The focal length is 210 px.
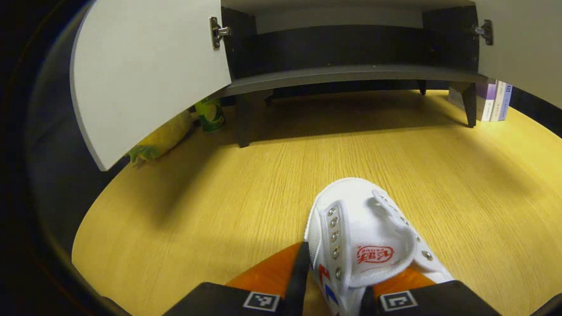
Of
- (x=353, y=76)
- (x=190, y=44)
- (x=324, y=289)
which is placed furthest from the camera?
(x=353, y=76)

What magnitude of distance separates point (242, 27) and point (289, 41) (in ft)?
0.54

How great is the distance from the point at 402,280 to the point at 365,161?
0.21 m

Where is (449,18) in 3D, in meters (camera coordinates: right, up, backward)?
(0.335, 0.353, -0.215)

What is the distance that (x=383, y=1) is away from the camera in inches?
11.61

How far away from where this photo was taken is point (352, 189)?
0.19 metres

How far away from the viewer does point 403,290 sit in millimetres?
69

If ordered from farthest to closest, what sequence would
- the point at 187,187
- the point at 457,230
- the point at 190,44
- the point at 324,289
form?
the point at 187,187
the point at 190,44
the point at 457,230
the point at 324,289

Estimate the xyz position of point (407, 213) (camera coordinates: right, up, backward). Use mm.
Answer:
(130, -70, -177)

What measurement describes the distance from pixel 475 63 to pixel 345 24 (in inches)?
13.93

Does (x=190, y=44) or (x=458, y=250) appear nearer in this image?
(x=458, y=250)

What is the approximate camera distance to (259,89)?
0.28 metres

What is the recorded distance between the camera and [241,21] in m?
0.34

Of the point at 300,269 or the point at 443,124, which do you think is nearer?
the point at 300,269

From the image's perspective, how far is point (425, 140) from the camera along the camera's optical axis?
0.28m

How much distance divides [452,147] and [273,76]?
327 mm

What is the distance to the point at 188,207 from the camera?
26.3 cm

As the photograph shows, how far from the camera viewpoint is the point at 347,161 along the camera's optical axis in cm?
27.9

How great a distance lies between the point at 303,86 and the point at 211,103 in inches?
11.30

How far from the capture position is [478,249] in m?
0.10

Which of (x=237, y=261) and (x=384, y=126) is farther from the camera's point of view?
(x=384, y=126)

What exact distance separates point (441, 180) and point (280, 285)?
0.24 meters

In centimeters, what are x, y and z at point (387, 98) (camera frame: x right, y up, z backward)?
(28.0, 18.5, -46.9)
